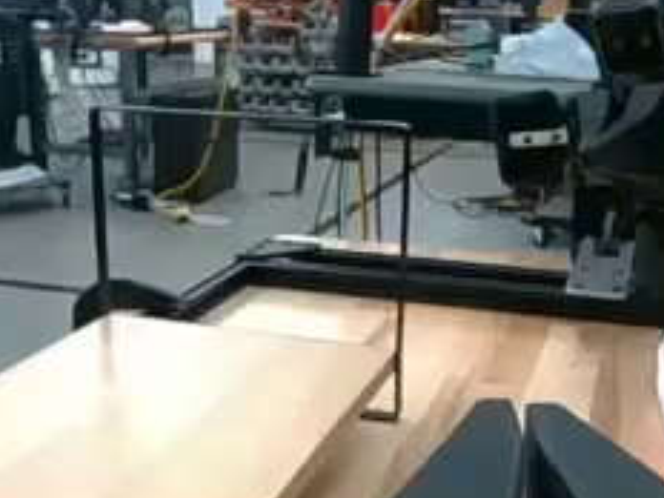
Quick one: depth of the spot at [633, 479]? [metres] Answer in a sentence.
From where the picture was taken, the spot at [633, 479] is about 0.08 m away.
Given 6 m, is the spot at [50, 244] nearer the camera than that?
Yes.
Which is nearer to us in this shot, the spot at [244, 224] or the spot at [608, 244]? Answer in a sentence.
Of the spot at [608, 244] and the spot at [244, 224], the one nearer the lens is the spot at [608, 244].
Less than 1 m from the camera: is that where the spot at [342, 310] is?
Yes.
